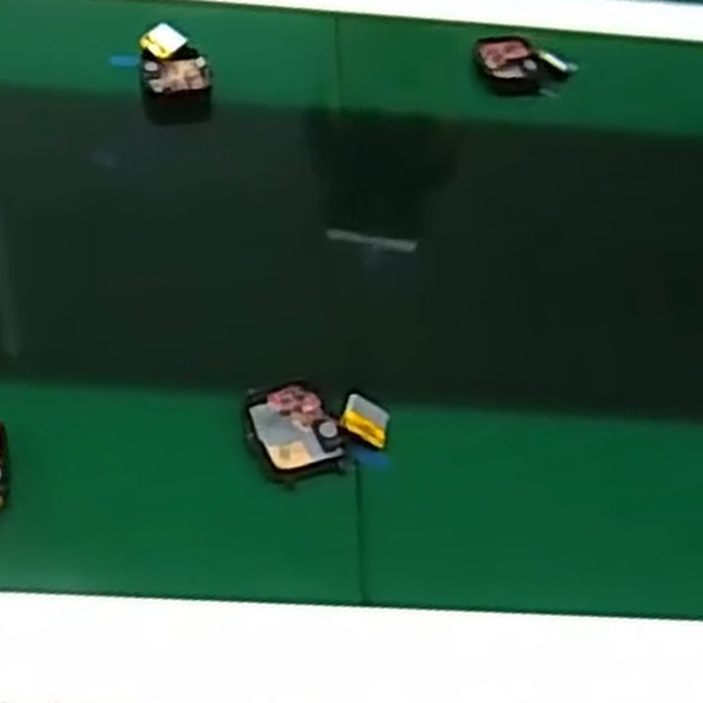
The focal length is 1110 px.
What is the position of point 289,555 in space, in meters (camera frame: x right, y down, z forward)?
(-0.024, 0.077, 0.433)

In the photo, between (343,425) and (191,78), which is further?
(191,78)

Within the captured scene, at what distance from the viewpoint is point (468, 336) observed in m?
1.16

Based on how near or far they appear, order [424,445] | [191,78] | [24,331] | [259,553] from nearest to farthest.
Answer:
[259,553] → [424,445] → [191,78] → [24,331]

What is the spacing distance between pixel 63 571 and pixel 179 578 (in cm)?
4.3

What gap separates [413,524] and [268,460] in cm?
6.3

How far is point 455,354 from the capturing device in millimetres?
1170

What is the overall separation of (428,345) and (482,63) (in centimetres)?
54.9

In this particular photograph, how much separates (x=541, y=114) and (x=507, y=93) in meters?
0.02

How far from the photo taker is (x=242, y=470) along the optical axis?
45.2cm

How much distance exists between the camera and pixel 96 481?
0.44 metres

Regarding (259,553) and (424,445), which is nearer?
(259,553)

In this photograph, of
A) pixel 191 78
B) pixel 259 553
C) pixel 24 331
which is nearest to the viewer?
pixel 259 553

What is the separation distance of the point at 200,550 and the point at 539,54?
0.38 m

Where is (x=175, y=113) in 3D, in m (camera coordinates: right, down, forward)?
(-0.099, -0.134, 0.612)

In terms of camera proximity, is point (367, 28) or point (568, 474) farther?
point (367, 28)

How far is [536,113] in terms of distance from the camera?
0.66m

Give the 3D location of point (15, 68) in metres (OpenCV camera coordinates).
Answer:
(-0.223, -0.187, 0.716)

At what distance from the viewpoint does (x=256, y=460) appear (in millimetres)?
455

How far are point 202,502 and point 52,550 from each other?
58 millimetres

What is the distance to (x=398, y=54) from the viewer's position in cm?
65.4

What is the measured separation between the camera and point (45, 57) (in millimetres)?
716

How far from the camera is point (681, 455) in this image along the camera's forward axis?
48.8 centimetres
